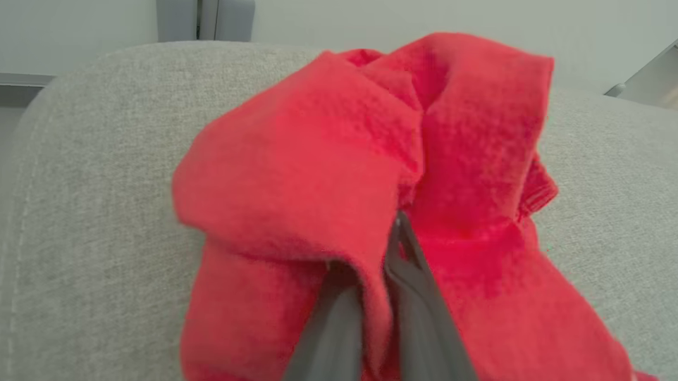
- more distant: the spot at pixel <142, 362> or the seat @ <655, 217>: the seat @ <655, 217>
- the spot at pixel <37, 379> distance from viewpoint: 11 cm
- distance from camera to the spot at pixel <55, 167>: 15 cm
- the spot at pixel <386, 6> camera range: 49 cm
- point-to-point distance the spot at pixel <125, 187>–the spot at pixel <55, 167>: 3 cm
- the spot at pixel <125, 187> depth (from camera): 14 cm
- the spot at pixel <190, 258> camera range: 13 cm
